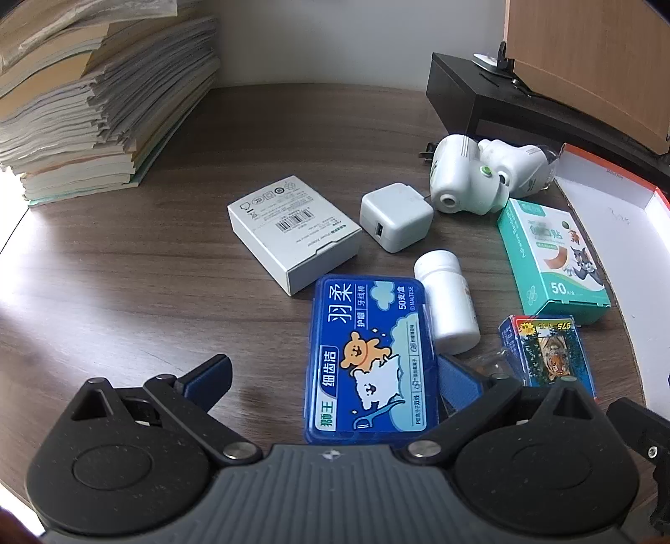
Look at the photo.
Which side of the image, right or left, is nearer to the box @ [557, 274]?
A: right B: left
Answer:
A
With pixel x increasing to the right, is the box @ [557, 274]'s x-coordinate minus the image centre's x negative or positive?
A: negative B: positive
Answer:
B
